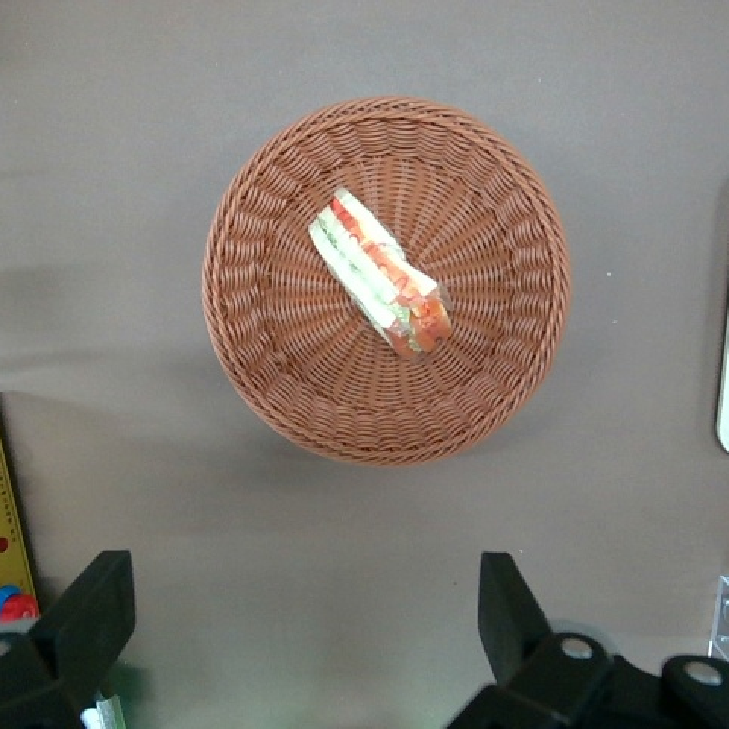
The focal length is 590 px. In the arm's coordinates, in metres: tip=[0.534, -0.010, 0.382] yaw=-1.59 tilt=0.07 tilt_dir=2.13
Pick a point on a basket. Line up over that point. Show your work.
Basket: at (470, 213)
Going straight down, the gripper lands at: (362, 347)
Offset right in the image ≈ 0.091 m
Offset up in the image ≈ 0.114 m
Image right, in the arm's axes = (cos(yaw), sin(yaw)) = (cos(-1.59), sin(-1.59)) = (-0.019, -1.000)
Image up, in the arm's axes = (-sin(yaw), cos(yaw)) = (1.000, -0.019)
Move = offset right × image right + offset up × image up = 0.091 × (-0.019, -1.000) + 0.114 × (1.000, -0.019) = (0.112, -0.093) m
Goal = tip + move = (0.534, -0.010) + (0.112, -0.093) = (0.646, -0.103) m
Distance to move = √(0.112² + (-0.093)²) = 0.146 m
Lined up to begin with (within 0.02 m)? 0.146 ≥ 0.02, so no
